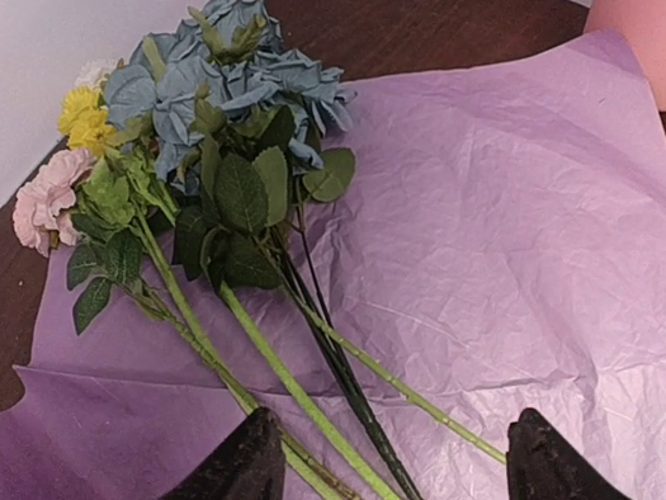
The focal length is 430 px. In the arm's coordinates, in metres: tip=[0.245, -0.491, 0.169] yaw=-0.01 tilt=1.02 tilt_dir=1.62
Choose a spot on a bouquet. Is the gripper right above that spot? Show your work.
Bouquet: at (197, 137)
Where the gripper would land: (421, 449)
Error right in the picture ≈ -0.134 m
Error up in the picture ≈ 0.172 m
Picture right, in the arm's axes = (cos(yaw), sin(yaw)) = (cos(-0.01), sin(-0.01)) = (1.000, -0.010)
Picture up, in the arm's axes = (-sin(yaw), cos(yaw)) = (0.010, 1.000)
Move = error right * picture right + error up * picture up = -0.134 * (1.000, -0.010) + 0.172 * (0.010, 1.000) = (-0.132, 0.173) m
Goal = tip + move = (0.245, -0.491) + (-0.132, 0.173) = (0.113, -0.318) m
Length of the move = sqrt((-0.132)^2 + 0.173^2) = 0.218 m
Lined up (within 0.02 m)? 0.218 >= 0.02, so no
